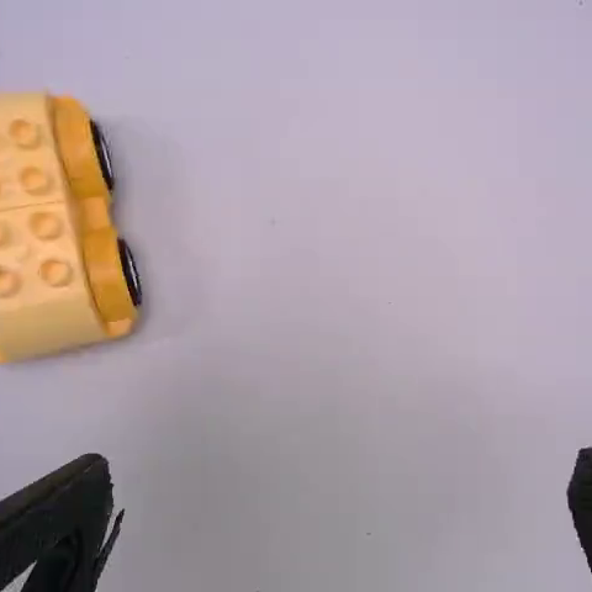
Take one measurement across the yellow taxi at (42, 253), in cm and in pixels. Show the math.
True span: about 9.1 cm
Edges: (42, 93), (42, 355)
Apparent span = 355 - 93 = 262 px
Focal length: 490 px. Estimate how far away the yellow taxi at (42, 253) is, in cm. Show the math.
Depth = focal length * true span / apparent span = 490 * 9.1 / 262 = 17.0 cm
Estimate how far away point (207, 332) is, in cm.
20.8
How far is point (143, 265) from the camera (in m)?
0.204
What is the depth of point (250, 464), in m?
0.208
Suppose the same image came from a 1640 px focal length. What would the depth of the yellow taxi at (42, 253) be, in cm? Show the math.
Depth = focal length * true span / apparent span = 1640 * 9.1 / 262 = 57.0 cm
